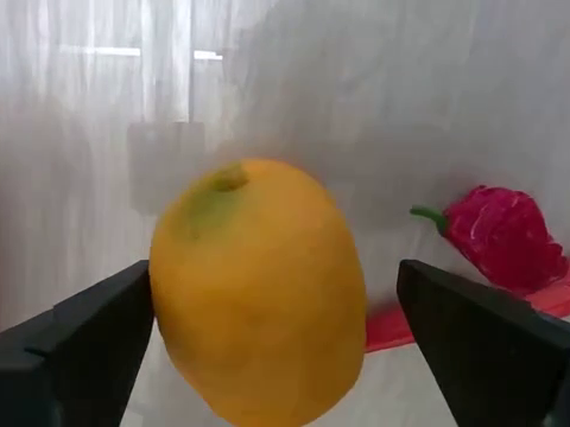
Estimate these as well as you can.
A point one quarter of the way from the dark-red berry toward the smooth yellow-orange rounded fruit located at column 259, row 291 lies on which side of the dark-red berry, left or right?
left
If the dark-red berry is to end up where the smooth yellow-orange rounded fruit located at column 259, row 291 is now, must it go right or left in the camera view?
left
